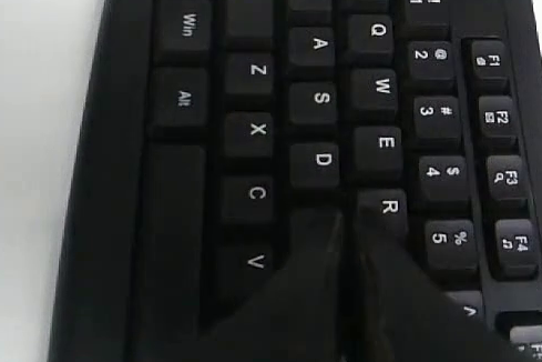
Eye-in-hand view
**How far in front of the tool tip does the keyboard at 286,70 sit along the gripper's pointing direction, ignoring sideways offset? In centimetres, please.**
6.0

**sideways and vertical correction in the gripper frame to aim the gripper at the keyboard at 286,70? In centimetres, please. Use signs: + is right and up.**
(-1.7, 3.1)

